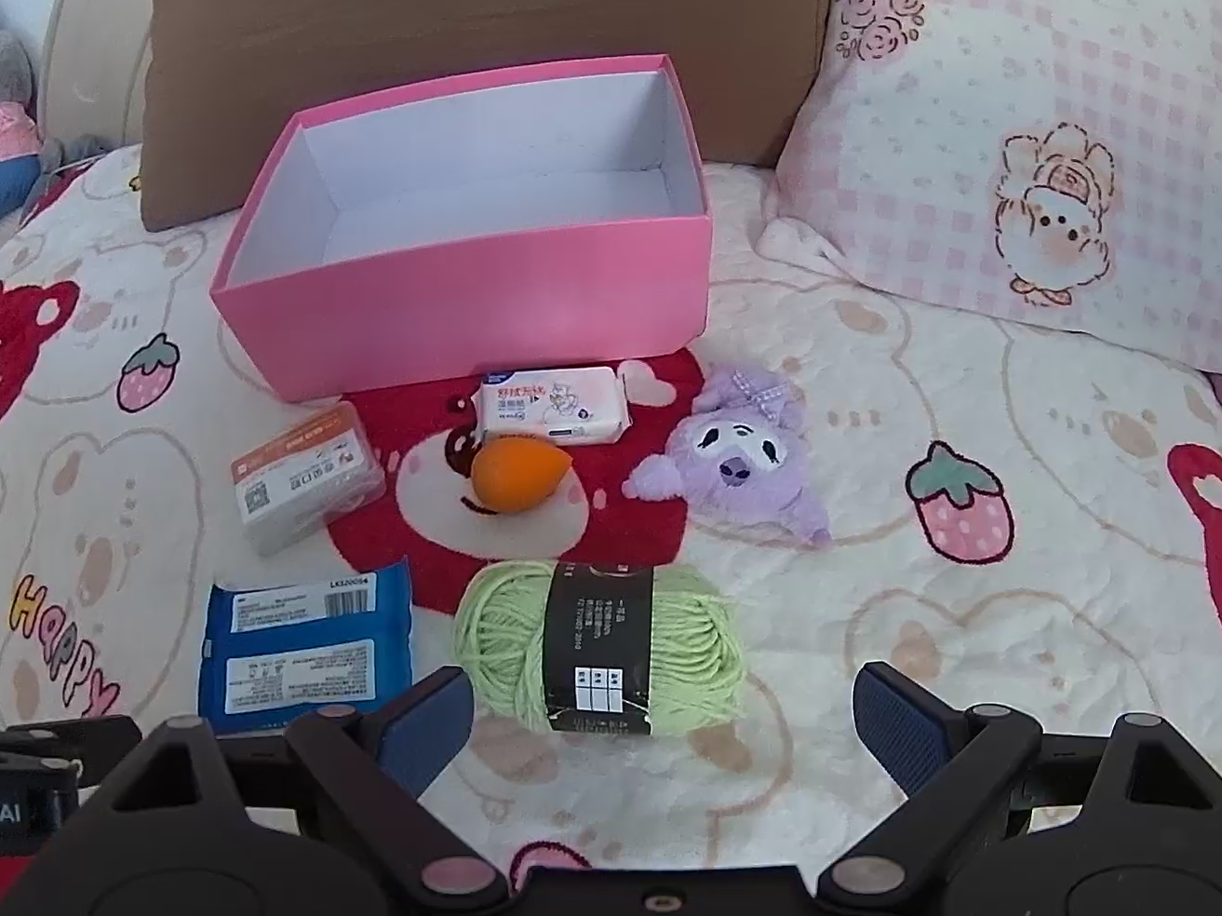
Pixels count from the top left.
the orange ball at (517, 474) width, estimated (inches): 2.0
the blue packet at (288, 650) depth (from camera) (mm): 293
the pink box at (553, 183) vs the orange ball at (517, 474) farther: pink box
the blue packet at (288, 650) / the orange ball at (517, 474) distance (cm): 14.5
